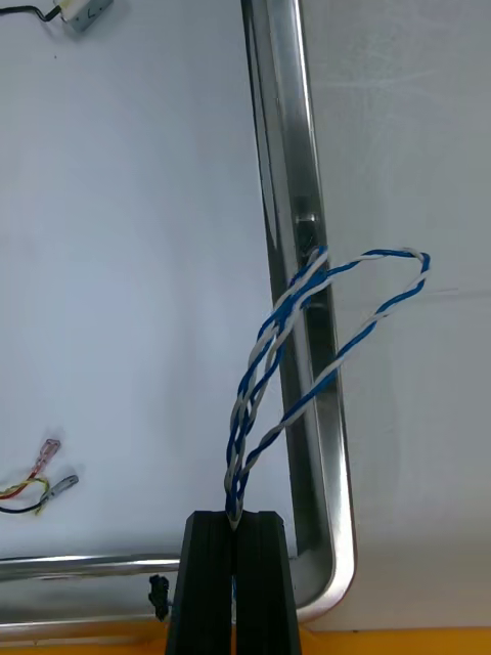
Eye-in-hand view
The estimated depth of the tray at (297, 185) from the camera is 0.151 m.
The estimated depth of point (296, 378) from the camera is 0.188 m.
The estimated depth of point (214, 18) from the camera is 0.162 m.
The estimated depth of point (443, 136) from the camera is 0.169 m.
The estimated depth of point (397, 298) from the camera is 0.184 m.
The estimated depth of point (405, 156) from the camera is 0.172 m.
